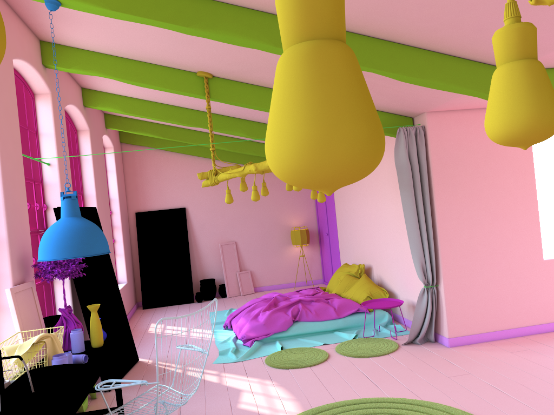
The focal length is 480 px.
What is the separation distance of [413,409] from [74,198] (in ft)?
10.9

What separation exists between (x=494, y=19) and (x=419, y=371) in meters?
3.58

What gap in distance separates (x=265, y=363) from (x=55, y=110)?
408 centimetres

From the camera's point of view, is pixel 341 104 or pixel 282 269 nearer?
pixel 341 104

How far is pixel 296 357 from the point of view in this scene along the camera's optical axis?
6.06 m

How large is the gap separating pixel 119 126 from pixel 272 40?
6.23 m

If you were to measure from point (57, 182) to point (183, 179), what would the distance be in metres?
5.60

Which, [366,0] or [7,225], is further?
[7,225]

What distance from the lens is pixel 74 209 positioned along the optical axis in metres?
3.67

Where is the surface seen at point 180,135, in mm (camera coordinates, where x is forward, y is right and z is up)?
(9539, -1920, 1546)

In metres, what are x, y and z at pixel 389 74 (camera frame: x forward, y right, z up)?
(4.11, 0.96, 1.19)

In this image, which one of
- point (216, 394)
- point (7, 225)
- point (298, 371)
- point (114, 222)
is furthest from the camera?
point (114, 222)

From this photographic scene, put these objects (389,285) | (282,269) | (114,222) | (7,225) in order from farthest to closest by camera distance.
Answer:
1. (282,269)
2. (114,222)
3. (389,285)
4. (7,225)

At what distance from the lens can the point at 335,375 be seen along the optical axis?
5.37 meters

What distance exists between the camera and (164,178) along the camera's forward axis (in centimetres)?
1130

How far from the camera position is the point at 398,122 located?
622cm

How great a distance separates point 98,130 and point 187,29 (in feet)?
17.4

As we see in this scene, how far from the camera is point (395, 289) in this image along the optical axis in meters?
7.45

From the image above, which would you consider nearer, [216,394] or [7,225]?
[7,225]

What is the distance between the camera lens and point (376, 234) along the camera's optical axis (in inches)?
316

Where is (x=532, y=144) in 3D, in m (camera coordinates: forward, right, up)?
(0.69, 0.37, 0.10)

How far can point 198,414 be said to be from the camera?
466cm

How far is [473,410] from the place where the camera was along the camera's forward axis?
13.7 ft
